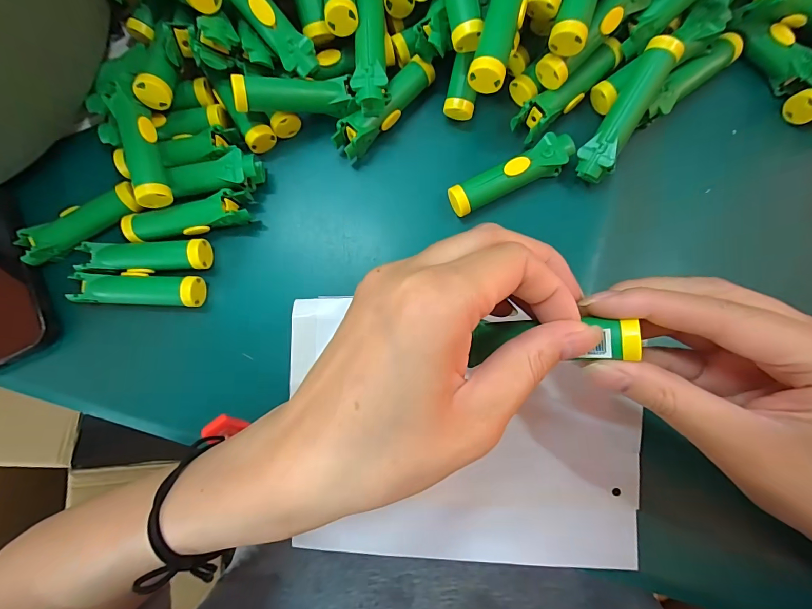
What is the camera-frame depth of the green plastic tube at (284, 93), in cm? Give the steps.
Edges: (233, 95), (352, 97)
Real size across the view: about 7.5 cm
Size in pixels = sqrt((352 - 233)^2 + (97 - 95)^2) = 119 px
Focal length: about 370 px
Depth = focal length * real size / size in pixels = 370 * 7.5 / 119 = 23.3 cm
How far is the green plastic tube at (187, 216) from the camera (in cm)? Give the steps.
Edges: (123, 235), (246, 208)
Real size across the view: about 8.3 cm
Size in pixels = sqrt((246 - 123)^2 + (235 - 208)^2) = 126 px
Depth = focal length * real size / size in pixels = 370 * 8.3 / 126 = 24.4 cm
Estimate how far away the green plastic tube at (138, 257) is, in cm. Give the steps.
Edges: (78, 265), (213, 261)
Real size across the view: about 8.9 cm
Size in pixels = sqrt((213 - 78)^2 + (265 - 261)^2) = 135 px
Depth = focal length * real size / size in pixels = 370 * 8.9 / 135 = 24.4 cm
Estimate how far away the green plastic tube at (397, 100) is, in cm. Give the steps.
Edges: (426, 62), (340, 149)
Real size across the view: about 8.2 cm
Size in pixels = sqrt((426 - 340)^2 + (149 - 62)^2) = 122 px
Depth = focal length * real size / size in pixels = 370 * 8.2 / 122 = 24.9 cm
